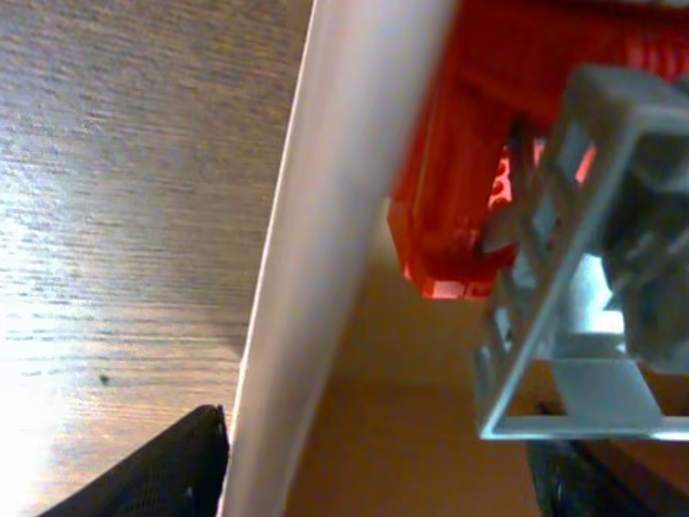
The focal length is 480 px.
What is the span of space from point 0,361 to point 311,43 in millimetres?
140

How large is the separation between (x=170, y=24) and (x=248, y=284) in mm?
72

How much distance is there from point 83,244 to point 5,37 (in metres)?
0.053

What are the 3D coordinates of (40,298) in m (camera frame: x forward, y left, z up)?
(0.146, 0.089, -0.012)

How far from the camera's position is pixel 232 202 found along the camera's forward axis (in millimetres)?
130

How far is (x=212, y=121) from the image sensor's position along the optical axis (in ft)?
0.385

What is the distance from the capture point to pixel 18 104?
114 mm

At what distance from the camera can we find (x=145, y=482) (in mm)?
67

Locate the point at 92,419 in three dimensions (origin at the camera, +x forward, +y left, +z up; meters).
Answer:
(0.177, 0.090, -0.058)

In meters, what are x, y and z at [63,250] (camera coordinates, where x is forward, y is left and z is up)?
(0.137, 0.077, 0.002)

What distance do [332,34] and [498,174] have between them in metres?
0.051

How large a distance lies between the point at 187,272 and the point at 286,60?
2.65 inches

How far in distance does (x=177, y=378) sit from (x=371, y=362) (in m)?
0.067

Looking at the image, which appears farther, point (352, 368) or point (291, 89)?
point (352, 368)

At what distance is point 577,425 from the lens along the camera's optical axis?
6.8 centimetres

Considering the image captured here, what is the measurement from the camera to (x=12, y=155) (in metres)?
0.121

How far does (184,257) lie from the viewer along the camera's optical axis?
139 millimetres

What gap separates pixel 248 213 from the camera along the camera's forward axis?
132 millimetres

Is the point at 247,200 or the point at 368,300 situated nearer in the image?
the point at 247,200

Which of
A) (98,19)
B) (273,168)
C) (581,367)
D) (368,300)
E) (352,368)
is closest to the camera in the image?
(581,367)

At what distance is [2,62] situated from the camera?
109 millimetres

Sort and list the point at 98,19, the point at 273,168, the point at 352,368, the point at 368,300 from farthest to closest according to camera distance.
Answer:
the point at 352,368
the point at 368,300
the point at 273,168
the point at 98,19

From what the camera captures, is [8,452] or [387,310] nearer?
[387,310]
